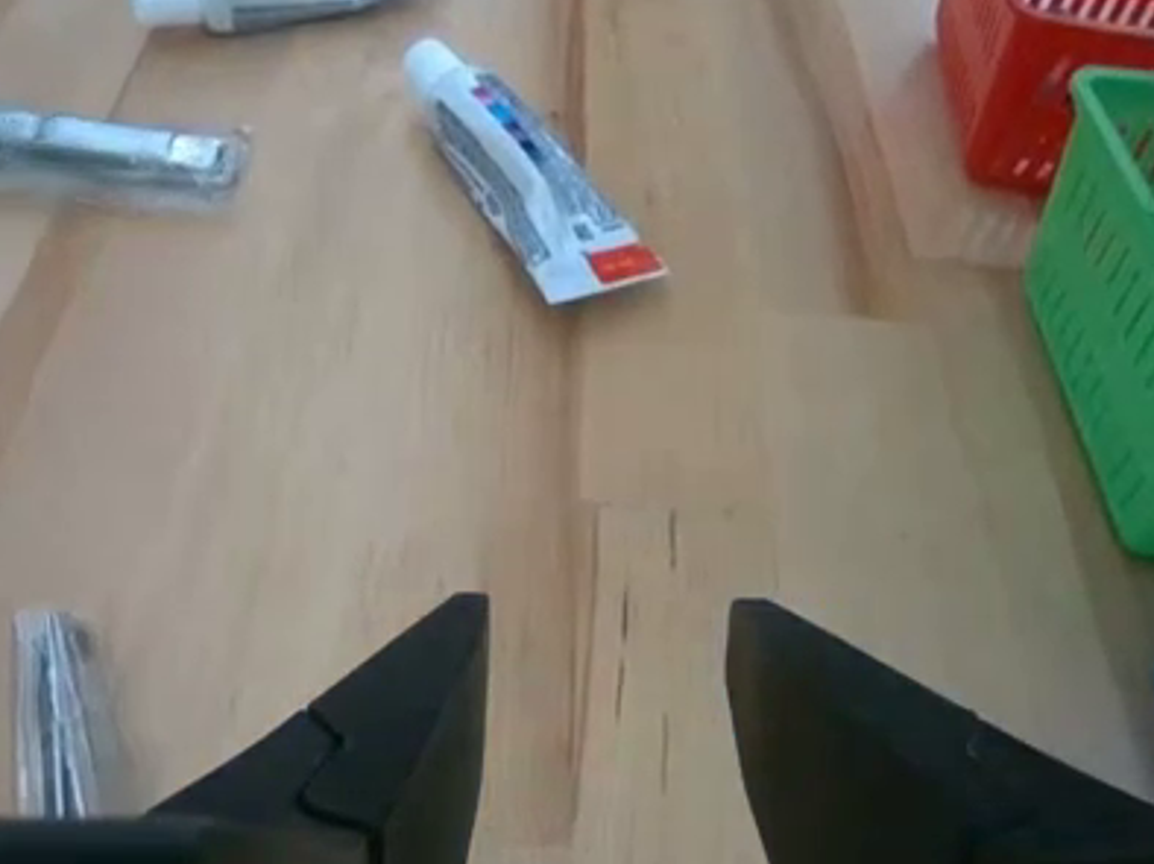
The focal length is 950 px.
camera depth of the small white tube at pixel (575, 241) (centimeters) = 23.8
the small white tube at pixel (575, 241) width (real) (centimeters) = 2.7
